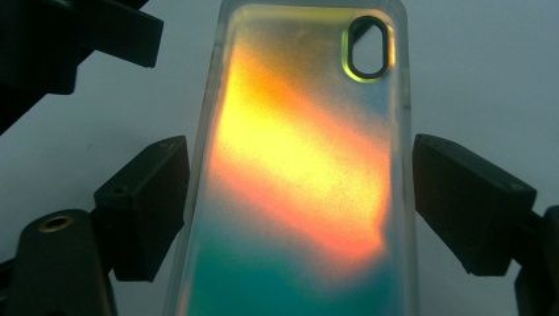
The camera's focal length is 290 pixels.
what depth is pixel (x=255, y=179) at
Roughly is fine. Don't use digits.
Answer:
Three inches.
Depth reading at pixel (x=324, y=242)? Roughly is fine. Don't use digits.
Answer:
Three inches.
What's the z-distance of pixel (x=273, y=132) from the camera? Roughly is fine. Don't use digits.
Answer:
Three inches.
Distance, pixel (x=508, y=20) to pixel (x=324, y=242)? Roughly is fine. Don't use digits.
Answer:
Nine inches.
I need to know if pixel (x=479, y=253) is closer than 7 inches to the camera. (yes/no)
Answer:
Yes.
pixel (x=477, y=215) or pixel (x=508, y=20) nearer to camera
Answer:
Pixel (x=477, y=215).
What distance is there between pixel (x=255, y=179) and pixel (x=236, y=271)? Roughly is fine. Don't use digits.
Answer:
One inch.
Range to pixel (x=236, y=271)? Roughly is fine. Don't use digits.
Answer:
Three inches.
